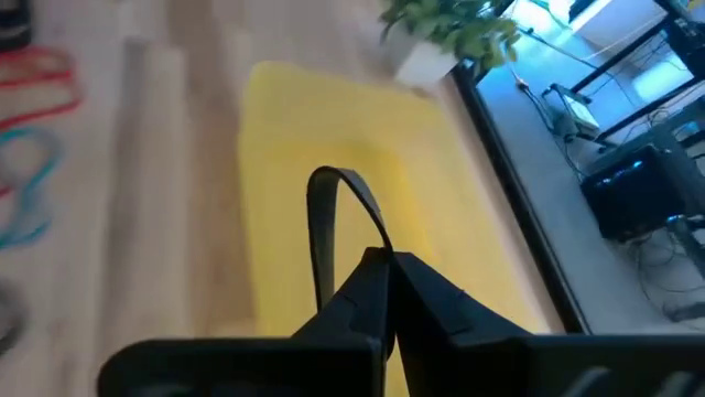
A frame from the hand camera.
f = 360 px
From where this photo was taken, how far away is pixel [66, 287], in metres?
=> Approximately 0.185 m.
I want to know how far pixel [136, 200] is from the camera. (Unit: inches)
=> Estimated at 8.8 in.
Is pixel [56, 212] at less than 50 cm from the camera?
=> Yes.
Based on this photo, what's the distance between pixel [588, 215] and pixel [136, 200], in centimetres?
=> Close to 273.1 cm.
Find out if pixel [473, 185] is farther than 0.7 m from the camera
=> No.
